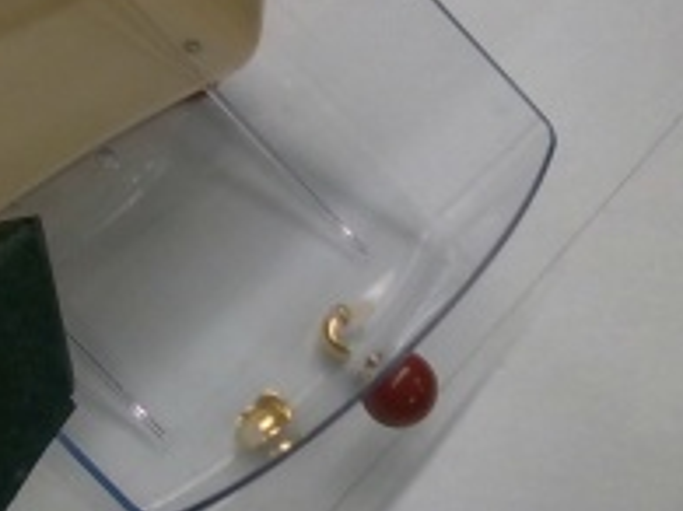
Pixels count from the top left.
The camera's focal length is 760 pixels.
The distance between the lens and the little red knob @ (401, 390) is 0.16 m.
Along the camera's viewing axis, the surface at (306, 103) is 0.25 m out.
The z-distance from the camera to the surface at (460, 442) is 0.19 m.
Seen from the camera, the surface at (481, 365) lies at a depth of 0.20 m.
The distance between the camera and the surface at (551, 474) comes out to 0.19 m.
